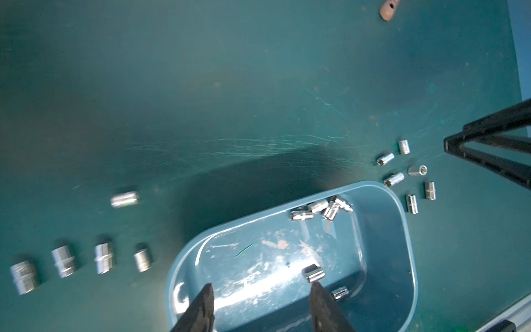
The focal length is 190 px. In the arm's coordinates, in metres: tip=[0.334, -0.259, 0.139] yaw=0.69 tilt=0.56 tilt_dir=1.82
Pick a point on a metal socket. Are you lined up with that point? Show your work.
Metal socket: at (340, 293)
Where the gripper would land: (234, 223)
Error right in the picture ≈ 0.137 m
Error up in the picture ≈ -0.093 m
Picture right, in the arm's axes = (cos(yaw), sin(yaw)) = (cos(0.69), sin(0.69)) = (0.771, 0.637)
Picture up, in the arm's axes = (-sin(yaw), cos(yaw)) = (-0.637, 0.771)
Move = error right × picture right + error up × picture up = 0.137 × (0.771, 0.637) + (-0.093) × (-0.637, 0.771) = (0.165, 0.016) m
New position = tip + move = (0.334, -0.259) + (0.165, 0.016) = (0.499, -0.243) m
Distance to move = √(0.165² + 0.016²) = 0.166 m
Lined up (within 0.02 m)? 0.166 ≥ 0.02, so no
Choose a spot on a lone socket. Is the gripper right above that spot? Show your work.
Lone socket: at (314, 273)
Where the gripper would land: (234, 223)
Error right in the picture ≈ 0.101 m
Error up in the picture ≈ -0.066 m
Picture right, in the arm's axes = (cos(yaw), sin(yaw)) = (cos(0.69), sin(0.69)) = (0.771, 0.637)
Picture up, in the arm's axes = (-sin(yaw), cos(yaw)) = (-0.637, 0.771)
Move = error right × picture right + error up × picture up = 0.101 × (0.771, 0.637) + (-0.066) × (-0.637, 0.771) = (0.120, 0.013) m
New position = tip + move = (0.334, -0.259) + (0.120, 0.013) = (0.454, -0.246) m
Distance to move = √(0.120² + 0.013²) = 0.121 m
Lined up (within 0.02 m)? 0.121 ≥ 0.02, so no
